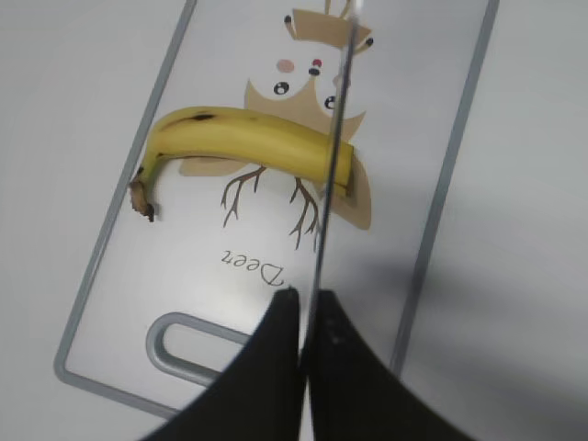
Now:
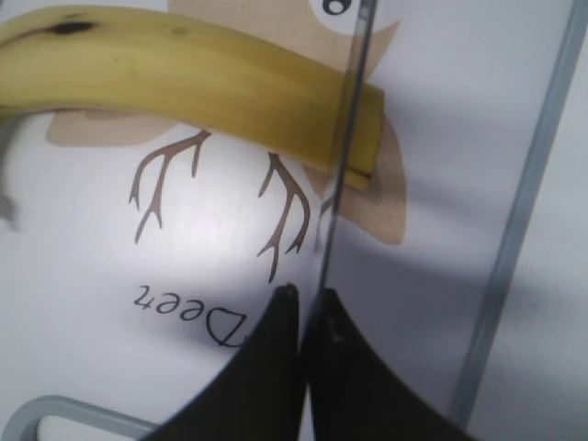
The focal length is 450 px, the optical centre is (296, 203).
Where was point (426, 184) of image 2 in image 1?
[382, 196]
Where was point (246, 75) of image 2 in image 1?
[285, 138]
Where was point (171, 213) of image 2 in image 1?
[243, 211]
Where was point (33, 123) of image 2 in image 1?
[173, 164]
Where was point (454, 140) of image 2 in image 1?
[396, 172]
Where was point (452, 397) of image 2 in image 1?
[400, 318]
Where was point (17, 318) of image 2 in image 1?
[158, 268]
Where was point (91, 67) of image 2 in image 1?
[212, 135]
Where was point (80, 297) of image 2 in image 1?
[192, 257]
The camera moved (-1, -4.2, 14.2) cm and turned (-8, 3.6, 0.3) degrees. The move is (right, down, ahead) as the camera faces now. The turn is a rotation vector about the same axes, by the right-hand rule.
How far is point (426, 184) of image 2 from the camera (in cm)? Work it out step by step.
Match in image 1: (382, 196)
Lens distortion: small
Without the rotation = (382, 196) rotated by (8, -3.6, -0.3) degrees = (354, 133)
Parallax in x = 354 − 426 = -72 px
Pixels from centre = 354 − 296 = 58 px
Depth = (focal length × move right − pixels from centre × move ahead) ÷ parallax = (450 × (-1) − 58 × 14.2) ÷ (-72) = (-450 − 823.6) ÷ (-72) = -1273.6 ÷ (-72) = 17.7 cm
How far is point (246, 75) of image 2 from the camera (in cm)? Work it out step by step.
Match in image 1: (285, 138)
Lens distortion: small
Without the rotation = (285, 138) rotated by (8, -3.6, -0.3) degrees = (255, 72)
Parallax in x = 255 − 246 = 9 px, too small to triangulate
Depth ≈ 13.9 cm
